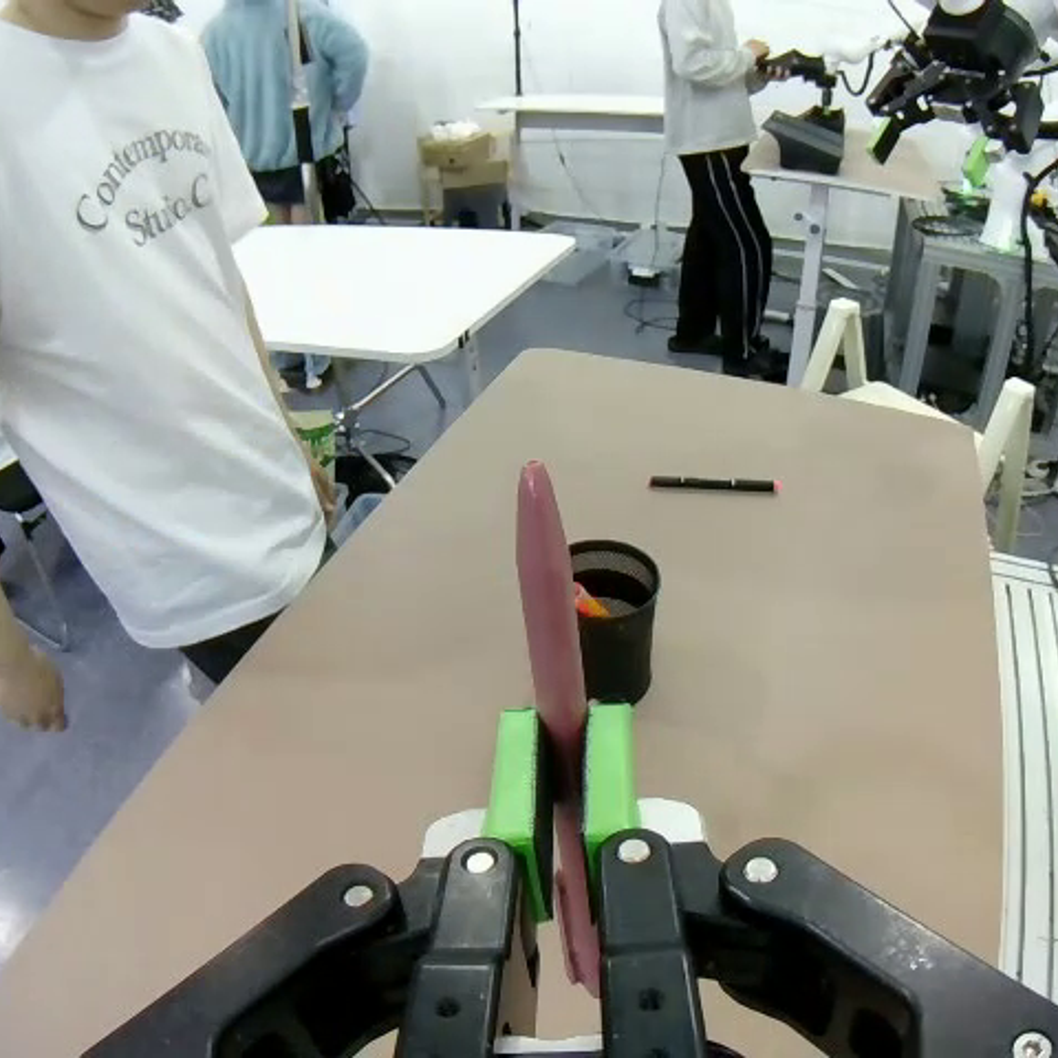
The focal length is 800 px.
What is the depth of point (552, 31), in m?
3.568
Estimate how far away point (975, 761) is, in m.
0.532
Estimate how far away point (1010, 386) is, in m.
1.103
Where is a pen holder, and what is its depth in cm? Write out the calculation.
Position in the image: (618, 574)
Edges: (612, 543), (629, 701)
Span in the image = √((629 - 612)² + (701 - 543)²) = 159 px
True span ≈ 11.7 cm
Distance = focal length · true span / span in the image = 800 · 11.7 / 159 = 58.9 cm
